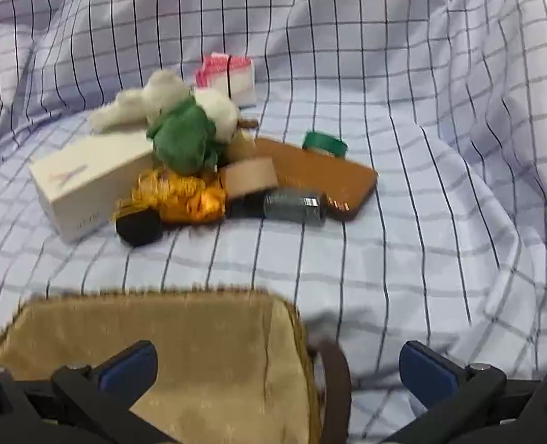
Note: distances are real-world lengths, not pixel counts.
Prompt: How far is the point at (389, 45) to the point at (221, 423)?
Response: 19.7 inches

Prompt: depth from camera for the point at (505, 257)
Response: 10.1 inches

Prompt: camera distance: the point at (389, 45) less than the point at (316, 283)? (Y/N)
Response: N

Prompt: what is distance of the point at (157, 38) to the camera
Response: 20.8 inches

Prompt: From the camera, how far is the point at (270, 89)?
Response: 21.6 inches

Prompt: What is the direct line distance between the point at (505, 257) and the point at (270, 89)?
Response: 16.3 inches

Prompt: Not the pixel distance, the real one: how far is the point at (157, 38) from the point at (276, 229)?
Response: 16.0 inches

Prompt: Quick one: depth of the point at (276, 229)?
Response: 12.7 inches

